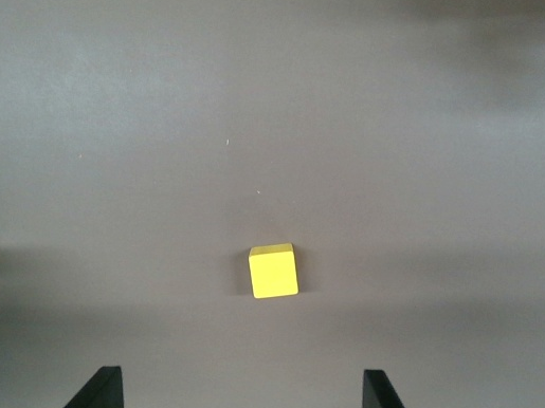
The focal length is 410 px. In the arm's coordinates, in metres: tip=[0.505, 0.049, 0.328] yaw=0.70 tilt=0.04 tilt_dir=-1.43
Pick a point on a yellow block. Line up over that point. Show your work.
Yellow block: at (272, 261)
Spot straight below the gripper: (267, 240)
Offset right in the image ≈ 0.007 m
Offset up in the image ≈ -0.014 m
Image right, in the arm's axes = (cos(yaw), sin(yaw)) = (cos(0.70), sin(0.70)) = (0.765, 0.644)
Image up, in the arm's axes = (-sin(yaw), cos(yaw)) = (-0.644, 0.765)
Move = offset right × image right + offset up × image up = 0.007 × (0.765, 0.644) + (-0.014) × (-0.644, 0.765) = (0.014, -0.006) m
New position = tip + move = (0.505, 0.049) + (0.014, -0.006) = (0.519, 0.043) m
Length of the move = √(0.014² + (-0.006)²) = 0.015 m
Lined up already (within 0.02 m)? 0.015 < 0.02, so yes
